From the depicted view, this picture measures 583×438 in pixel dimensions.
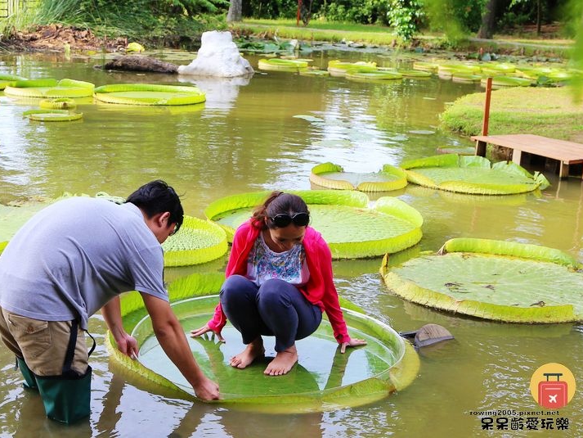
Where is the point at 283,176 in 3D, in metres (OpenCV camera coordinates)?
(-0.08, -0.40, 7.13)

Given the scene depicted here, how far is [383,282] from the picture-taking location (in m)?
4.56

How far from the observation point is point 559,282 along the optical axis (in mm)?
4400

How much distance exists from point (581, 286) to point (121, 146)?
5.16 meters

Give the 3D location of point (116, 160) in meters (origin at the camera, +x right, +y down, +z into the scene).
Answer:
(-1.70, -0.57, 7.37)

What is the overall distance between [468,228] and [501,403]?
2.72 metres

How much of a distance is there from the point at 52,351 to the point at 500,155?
7.07m

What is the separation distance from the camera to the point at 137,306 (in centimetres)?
389

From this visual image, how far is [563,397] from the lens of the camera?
3236 mm

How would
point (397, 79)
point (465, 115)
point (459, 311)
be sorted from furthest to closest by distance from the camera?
1. point (397, 79)
2. point (465, 115)
3. point (459, 311)

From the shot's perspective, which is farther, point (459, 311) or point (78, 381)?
point (459, 311)

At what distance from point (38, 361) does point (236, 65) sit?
1357cm

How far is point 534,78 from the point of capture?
18.1 metres

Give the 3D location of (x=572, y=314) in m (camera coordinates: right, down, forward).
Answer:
(1.49, 0.51, 4.01)

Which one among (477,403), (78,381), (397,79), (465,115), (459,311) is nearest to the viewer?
(78,381)

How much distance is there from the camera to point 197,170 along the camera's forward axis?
7.12 meters

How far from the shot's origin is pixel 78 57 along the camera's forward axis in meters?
18.3

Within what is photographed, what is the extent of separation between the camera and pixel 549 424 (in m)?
2.99

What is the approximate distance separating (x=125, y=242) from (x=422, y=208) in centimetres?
406

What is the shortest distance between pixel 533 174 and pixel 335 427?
210 inches

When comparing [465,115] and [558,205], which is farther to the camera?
[465,115]

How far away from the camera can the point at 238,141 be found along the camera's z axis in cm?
870

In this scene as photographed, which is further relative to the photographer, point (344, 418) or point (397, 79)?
point (397, 79)
